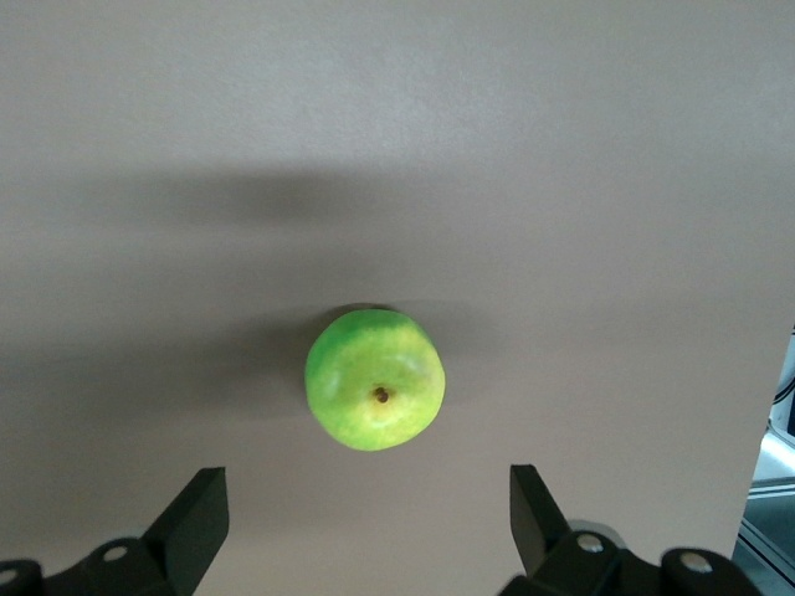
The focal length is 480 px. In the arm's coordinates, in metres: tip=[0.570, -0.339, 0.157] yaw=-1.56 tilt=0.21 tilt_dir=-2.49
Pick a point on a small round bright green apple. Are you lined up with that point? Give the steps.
Small round bright green apple: pixel (374, 375)
Going straight down, the gripper lands at: (354, 360)
Offset right in the image ~ 0.010 m
Offset up in the image ~ -0.008 m
Image right, in the arm's axes = (cos(yaw), sin(yaw)) = (cos(-1.56), sin(-1.56)) = (0.011, -1.000)
Image up, in the arm's axes = (-sin(yaw), cos(yaw)) = (1.000, 0.011)
Move = offset right * image right + offset up * image up = 0.010 * (0.011, -1.000) + (-0.008) * (1.000, 0.011) = (-0.008, -0.010) m
Target = tip + move = (0.570, -0.339) + (-0.008, -0.010) = (0.562, -0.349) m
Length of the move = sqrt((-0.008)**2 + (-0.010)**2) = 0.013 m
Lined up (within 0.02 m)? 0.013 < 0.02, so yes
